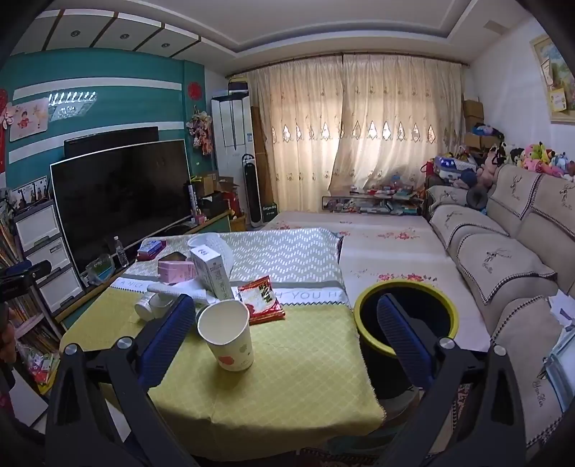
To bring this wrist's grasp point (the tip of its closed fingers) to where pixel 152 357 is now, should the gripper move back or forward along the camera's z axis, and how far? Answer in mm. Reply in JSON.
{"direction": "back", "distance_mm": 68}

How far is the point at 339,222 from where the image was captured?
2319 millimetres

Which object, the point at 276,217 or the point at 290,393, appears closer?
the point at 290,393

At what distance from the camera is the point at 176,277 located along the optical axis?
0.391m

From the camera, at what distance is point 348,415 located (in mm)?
187

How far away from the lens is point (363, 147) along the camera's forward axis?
8.650ft

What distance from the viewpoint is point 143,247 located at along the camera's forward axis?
0.624m

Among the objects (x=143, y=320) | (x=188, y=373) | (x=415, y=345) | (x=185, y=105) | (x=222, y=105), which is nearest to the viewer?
(x=415, y=345)

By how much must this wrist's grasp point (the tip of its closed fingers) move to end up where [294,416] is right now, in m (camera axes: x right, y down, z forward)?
(0.010, 0.176, 0.064)

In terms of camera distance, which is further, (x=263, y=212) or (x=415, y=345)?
(x=263, y=212)

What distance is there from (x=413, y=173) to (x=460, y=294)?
2.037 meters

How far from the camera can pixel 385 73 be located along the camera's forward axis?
6.751ft

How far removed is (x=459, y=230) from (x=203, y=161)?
2.847 m

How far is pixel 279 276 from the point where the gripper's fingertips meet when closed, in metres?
0.360

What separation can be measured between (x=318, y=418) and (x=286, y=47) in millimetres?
3172

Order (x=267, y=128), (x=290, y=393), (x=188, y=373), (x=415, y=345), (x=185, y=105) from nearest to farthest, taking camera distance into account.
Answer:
(x=415, y=345)
(x=290, y=393)
(x=188, y=373)
(x=185, y=105)
(x=267, y=128)

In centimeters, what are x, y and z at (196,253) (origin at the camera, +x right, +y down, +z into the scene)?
(-15.0, 3.1, 35.0)

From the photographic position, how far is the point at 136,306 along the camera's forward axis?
0.336m

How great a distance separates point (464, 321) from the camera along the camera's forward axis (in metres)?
0.786

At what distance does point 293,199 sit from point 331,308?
287.5 centimetres

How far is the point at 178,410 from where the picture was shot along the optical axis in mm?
191

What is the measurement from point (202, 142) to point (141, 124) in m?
0.840

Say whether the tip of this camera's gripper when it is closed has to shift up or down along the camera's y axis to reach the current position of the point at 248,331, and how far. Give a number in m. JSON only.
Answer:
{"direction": "down", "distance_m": 0.082}

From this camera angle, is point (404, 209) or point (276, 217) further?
point (276, 217)

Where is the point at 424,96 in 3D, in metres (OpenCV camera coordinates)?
(1.788, -1.775, 1.996)

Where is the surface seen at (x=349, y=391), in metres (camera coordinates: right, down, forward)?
(0.080, 0.197, 0.218)

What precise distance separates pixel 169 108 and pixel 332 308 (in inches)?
104.72
